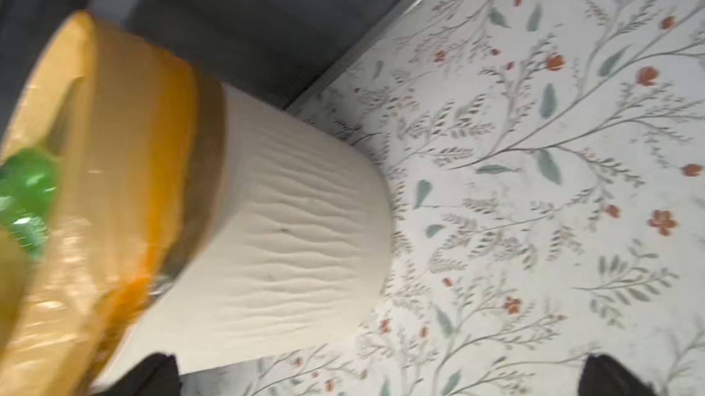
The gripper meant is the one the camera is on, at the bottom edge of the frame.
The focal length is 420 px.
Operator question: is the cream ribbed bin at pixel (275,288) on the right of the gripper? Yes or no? no
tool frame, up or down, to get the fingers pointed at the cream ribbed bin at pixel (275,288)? down
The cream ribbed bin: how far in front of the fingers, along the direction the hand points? 17.9 cm
